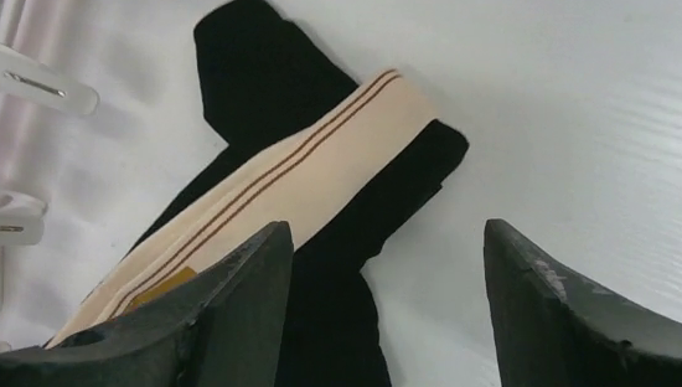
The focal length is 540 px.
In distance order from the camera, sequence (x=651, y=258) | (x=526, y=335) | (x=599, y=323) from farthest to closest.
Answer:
(x=651, y=258)
(x=526, y=335)
(x=599, y=323)

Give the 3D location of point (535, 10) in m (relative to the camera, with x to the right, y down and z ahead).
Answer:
(0.079, -0.074, 0.207)

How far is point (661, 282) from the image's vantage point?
18.3 cm

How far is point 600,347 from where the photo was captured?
6.6 centimetres

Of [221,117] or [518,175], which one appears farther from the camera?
[221,117]

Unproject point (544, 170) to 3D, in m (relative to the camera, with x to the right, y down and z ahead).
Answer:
(0.080, -0.009, 0.203)

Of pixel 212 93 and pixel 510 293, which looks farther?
pixel 212 93

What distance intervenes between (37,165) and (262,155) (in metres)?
0.186

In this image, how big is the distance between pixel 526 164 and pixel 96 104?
0.747 ft

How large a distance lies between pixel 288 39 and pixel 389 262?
116 millimetres

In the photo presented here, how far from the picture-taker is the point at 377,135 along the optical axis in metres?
0.213

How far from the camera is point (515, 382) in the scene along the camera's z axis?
0.113 m

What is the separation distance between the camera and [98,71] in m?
0.315

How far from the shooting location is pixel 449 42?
223 millimetres

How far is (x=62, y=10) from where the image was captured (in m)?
0.333

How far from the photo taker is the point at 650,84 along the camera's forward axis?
187mm

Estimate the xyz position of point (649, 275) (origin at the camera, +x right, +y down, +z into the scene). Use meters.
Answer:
(0.111, 0.030, 0.185)

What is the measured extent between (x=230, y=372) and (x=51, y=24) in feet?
1.032

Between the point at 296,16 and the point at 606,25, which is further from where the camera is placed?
the point at 296,16

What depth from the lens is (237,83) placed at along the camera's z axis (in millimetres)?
267

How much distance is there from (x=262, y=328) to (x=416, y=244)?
0.115m

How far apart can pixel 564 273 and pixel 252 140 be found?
0.188 metres

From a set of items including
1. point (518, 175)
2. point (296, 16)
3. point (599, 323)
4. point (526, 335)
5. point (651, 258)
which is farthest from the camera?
point (296, 16)
